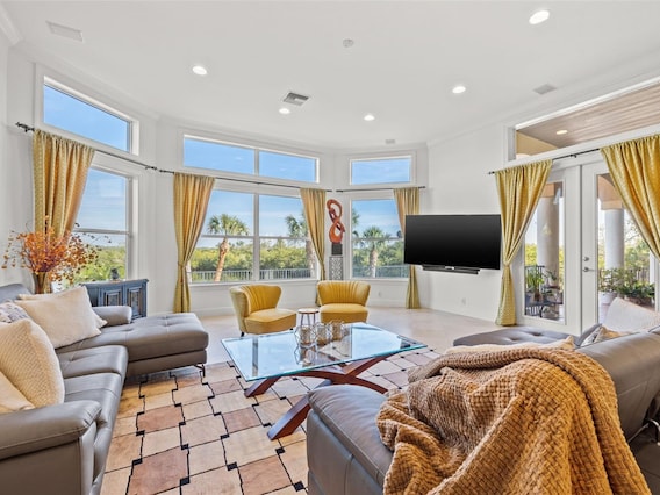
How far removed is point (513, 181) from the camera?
469 centimetres

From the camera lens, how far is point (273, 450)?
191 cm

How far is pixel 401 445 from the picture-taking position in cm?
92

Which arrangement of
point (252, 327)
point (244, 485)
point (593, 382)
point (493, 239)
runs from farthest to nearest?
point (493, 239)
point (252, 327)
point (244, 485)
point (593, 382)

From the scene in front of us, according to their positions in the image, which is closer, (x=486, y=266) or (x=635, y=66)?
(x=635, y=66)

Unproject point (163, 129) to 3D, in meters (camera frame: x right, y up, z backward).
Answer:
(-2.60, 1.85, -5.07)

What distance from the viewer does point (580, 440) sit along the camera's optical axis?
2.28 ft

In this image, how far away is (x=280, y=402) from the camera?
8.15ft

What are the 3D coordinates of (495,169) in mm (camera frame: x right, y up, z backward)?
(2601, 1232, -5016)

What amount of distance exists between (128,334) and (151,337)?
8.6 inches

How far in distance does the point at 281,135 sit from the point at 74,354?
183 inches

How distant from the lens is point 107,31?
310cm

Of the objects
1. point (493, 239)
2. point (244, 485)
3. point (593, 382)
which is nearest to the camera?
point (593, 382)

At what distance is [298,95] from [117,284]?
333 centimetres

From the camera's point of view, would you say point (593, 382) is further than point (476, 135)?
No

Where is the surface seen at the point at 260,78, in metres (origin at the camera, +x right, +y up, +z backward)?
(-0.83, 2.04, -3.90)

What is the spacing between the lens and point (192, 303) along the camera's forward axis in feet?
17.8

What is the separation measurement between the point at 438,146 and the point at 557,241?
8.70 ft

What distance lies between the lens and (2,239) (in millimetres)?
3137

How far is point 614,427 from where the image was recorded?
28.6 inches

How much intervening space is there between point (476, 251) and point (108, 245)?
5336 mm

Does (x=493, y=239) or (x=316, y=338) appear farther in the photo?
(x=493, y=239)

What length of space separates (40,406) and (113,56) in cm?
363
